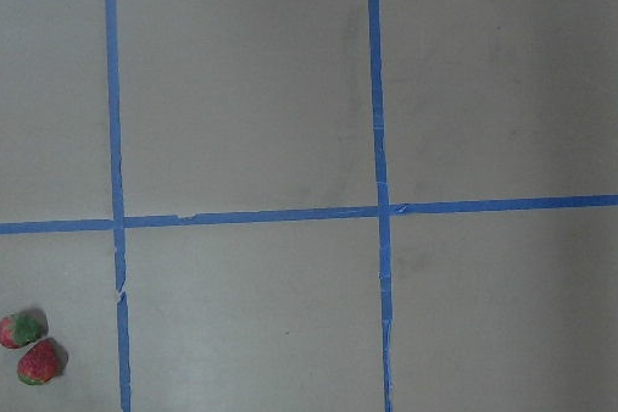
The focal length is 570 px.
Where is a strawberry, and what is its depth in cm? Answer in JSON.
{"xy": [18, 328], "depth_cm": 49.4}
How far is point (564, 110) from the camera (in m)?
0.524
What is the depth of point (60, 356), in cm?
52.1
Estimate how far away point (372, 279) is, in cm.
52.4
